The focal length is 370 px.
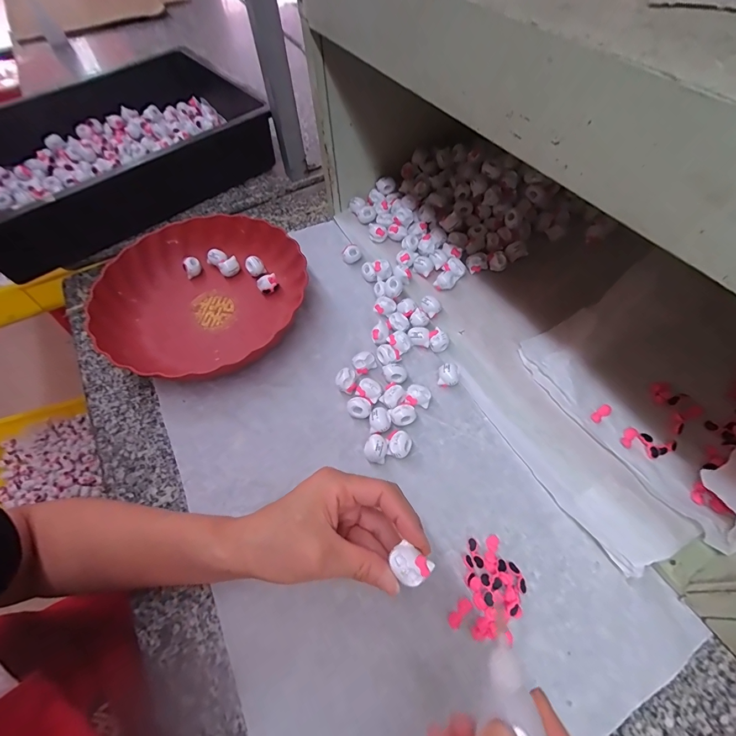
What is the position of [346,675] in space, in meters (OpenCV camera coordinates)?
(-0.016, 0.234, 0.280)

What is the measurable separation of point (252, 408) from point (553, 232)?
17.28 inches

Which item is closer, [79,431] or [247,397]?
[247,397]

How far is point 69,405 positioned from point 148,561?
107.9 centimetres

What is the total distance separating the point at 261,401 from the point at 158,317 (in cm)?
19.2

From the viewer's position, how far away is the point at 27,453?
105.6 centimetres

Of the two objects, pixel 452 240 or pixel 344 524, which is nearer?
pixel 344 524

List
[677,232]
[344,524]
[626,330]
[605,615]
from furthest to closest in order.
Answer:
1. [626,330]
2. [605,615]
3. [344,524]
4. [677,232]

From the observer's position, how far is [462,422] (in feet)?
1.249

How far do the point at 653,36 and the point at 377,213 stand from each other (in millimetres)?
372

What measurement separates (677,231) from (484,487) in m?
0.247

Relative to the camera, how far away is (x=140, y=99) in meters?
0.649

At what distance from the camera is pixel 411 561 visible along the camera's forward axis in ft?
0.759

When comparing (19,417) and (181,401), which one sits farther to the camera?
(19,417)

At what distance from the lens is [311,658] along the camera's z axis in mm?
286

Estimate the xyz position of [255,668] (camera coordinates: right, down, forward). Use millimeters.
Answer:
(-87, 232, 284)

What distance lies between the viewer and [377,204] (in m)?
0.515

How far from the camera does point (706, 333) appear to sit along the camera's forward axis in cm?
38.7

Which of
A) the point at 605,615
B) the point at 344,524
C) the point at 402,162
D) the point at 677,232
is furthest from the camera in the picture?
the point at 402,162

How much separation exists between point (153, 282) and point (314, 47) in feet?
1.084

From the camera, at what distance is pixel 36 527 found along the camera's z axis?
11.19 inches

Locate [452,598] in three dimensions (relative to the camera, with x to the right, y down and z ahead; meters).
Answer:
(0.069, 0.187, 0.300)

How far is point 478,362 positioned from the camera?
40.5 centimetres
